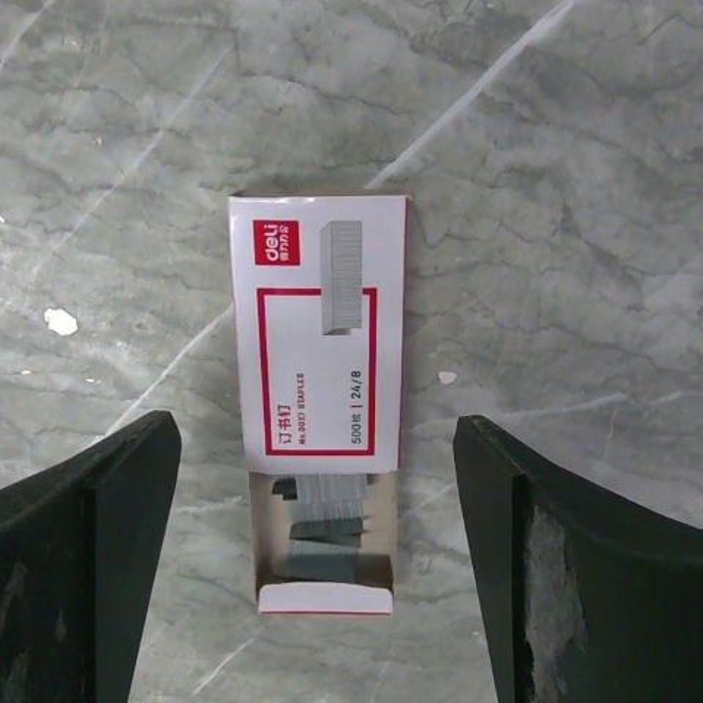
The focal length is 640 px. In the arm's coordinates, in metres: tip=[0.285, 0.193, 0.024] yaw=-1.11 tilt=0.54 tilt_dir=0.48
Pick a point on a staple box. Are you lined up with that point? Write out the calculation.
Staple box: pixel (320, 330)
Going straight down, the gripper lands at: (316, 420)
Gap right in the picture ≈ 0.001 m
Gap up in the picture ≈ 0.023 m
Picture right, in the arm's axes = (cos(yaw), sin(yaw)) = (cos(-1.11), sin(-1.11)) = (0.445, -0.896)
Picture up, in the arm's axes = (-sin(yaw), cos(yaw)) = (0.896, 0.445)
Move = gap right * picture right + gap up * picture up = 0.001 * (0.445, -0.896) + 0.023 * (0.896, 0.445) = (0.021, 0.009) m
New position = tip + move = (0.285, 0.193) + (0.021, 0.009) = (0.306, 0.202) m
Length of the move = sqrt(0.021^2 + 0.009^2) = 0.023 m
Lined up (within 0.02 m)? 0.023 >= 0.02, so no
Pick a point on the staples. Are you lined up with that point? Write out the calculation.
Staples: pixel (322, 513)
Going straight down, the gripper lands at: (316, 420)
Gap right in the picture ≈ 0.001 m
Gap up in the picture ≈ -0.032 m
Picture right, in the arm's axes = (cos(yaw), sin(yaw)) = (cos(-1.11), sin(-1.11)) = (0.445, -0.896)
Picture up, in the arm's axes = (-sin(yaw), cos(yaw)) = (0.896, 0.445)
Move = gap right * picture right + gap up * picture up = 0.001 * (0.445, -0.896) + (-0.032) * (0.896, 0.445) = (-0.028, -0.015) m
New position = tip + move = (0.285, 0.193) + (-0.028, -0.015) = (0.257, 0.178) m
Length of the move = sqrt((-0.028)^2 + (-0.015)^2) = 0.032 m
Lined up (within 0.02 m)? 0.032 >= 0.02, so no
